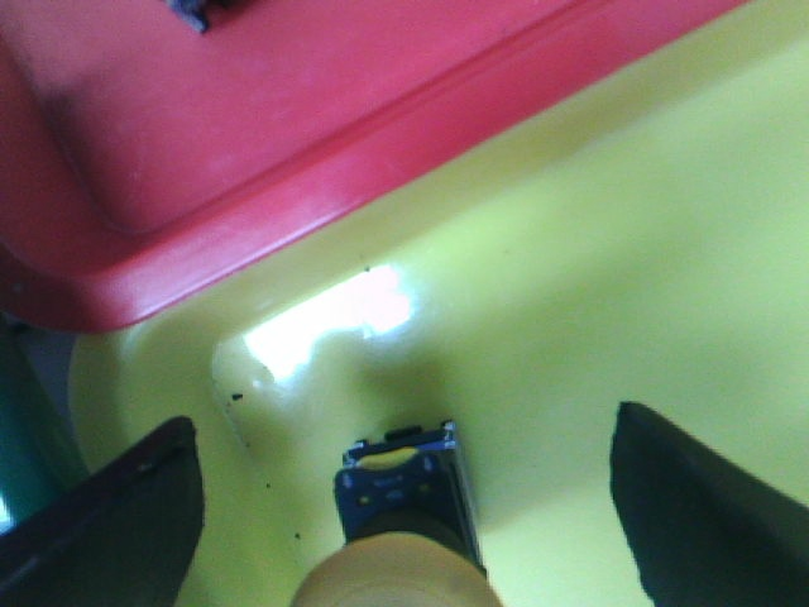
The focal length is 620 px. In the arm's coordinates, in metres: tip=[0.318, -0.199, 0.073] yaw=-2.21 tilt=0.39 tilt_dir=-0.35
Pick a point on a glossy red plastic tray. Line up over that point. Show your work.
Glossy red plastic tray: pixel (170, 154)
Where the gripper would land: (433, 408)
Offset right in the picture ~ -0.070 m
Offset up in the picture ~ 0.071 m
Picture right, in the arm's axes = (cos(yaw), sin(yaw)) = (cos(-2.21), sin(-2.21)) = (-0.597, -0.803)
Picture up, in the arm's axes = (-sin(yaw), cos(yaw)) = (0.803, -0.597)
Move = offset right * picture right + offset up * picture up = -0.070 * (-0.597, -0.803) + 0.071 * (0.803, -0.597) = (0.099, 0.014) m
Target = tip + move = (0.318, -0.199) + (0.099, 0.014) = (0.417, -0.185) m
Length of the move = sqrt(0.099**2 + 0.014**2) = 0.100 m
Lined up to begin with (within 0.02 m)? 0.100 >= 0.02, so no
